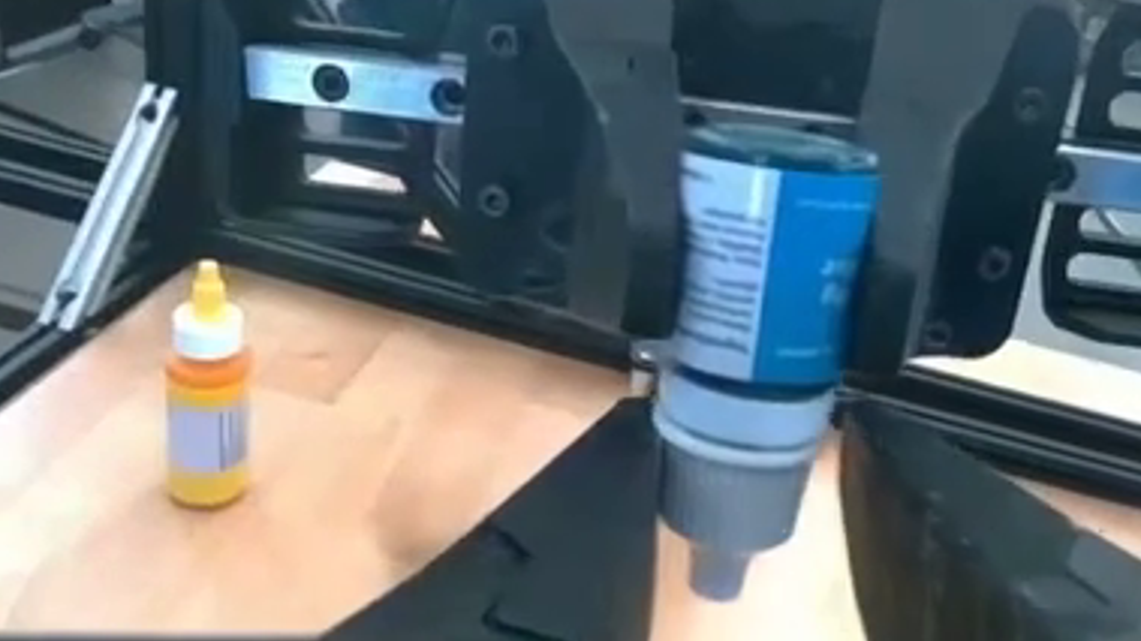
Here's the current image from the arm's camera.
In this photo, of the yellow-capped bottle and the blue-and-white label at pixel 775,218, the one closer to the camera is the blue-and-white label.
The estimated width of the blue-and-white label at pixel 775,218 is 2 cm.
